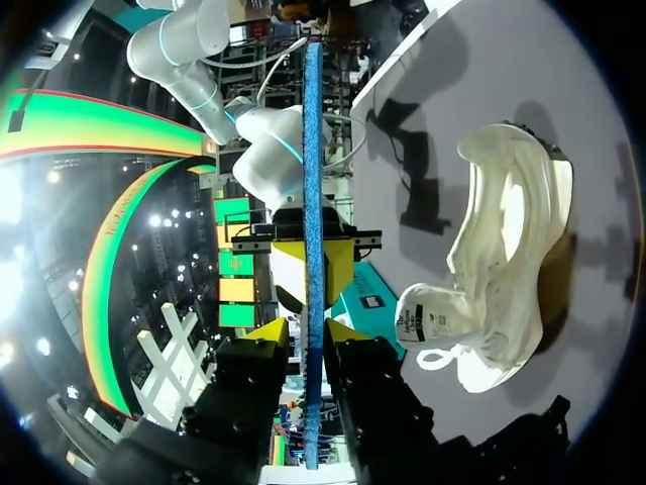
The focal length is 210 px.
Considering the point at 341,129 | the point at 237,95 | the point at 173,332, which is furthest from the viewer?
the point at 173,332

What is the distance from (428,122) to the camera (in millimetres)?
311

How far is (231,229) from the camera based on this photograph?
2.472 meters

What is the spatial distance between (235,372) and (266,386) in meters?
0.013

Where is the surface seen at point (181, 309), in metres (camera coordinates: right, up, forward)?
(-4.137, -2.086, 5.413)

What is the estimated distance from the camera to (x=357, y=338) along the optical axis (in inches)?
3.38

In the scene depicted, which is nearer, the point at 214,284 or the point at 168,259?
the point at 168,259

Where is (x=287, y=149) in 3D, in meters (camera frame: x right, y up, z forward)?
(-0.043, 0.141, 0.301)

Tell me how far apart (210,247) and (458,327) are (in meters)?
7.643

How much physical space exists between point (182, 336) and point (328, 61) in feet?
22.673

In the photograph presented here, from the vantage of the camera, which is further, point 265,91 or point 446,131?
point 265,91

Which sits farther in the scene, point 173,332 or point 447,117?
point 173,332

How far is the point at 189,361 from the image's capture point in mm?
4704

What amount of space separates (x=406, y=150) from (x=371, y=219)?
1.025 ft

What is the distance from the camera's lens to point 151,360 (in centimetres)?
316.2

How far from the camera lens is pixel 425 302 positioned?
159 millimetres

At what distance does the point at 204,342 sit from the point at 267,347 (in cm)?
785.1

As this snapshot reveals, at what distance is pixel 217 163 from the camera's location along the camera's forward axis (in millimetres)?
2032

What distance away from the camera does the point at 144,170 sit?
401.2cm

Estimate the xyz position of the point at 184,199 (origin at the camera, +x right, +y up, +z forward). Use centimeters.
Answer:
(-411.5, 132.6, 571.1)

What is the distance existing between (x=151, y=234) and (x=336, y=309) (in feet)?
18.780

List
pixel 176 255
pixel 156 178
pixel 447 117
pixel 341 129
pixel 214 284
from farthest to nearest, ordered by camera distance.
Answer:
1. pixel 214 284
2. pixel 176 255
3. pixel 156 178
4. pixel 341 129
5. pixel 447 117

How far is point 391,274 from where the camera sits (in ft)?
1.817
